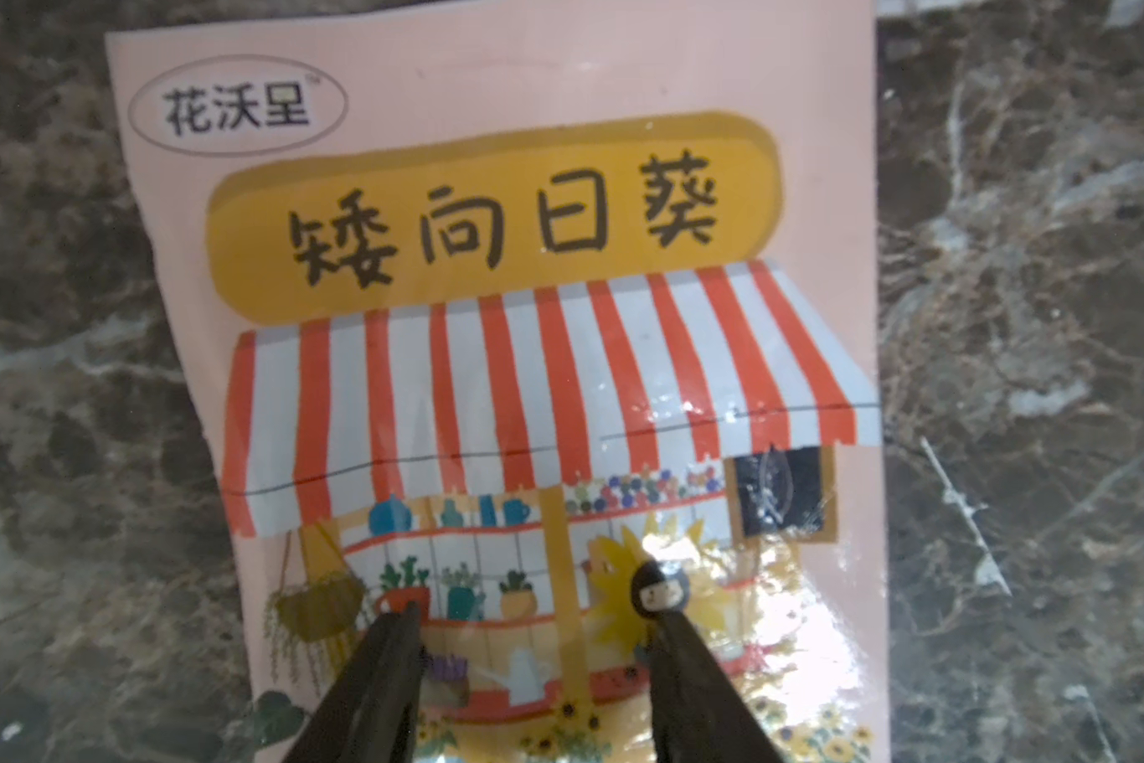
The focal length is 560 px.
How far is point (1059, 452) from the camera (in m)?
0.104
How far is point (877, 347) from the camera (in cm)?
9.9
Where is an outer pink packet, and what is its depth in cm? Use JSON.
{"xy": [448, 461], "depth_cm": 9.2}
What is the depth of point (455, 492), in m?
0.092
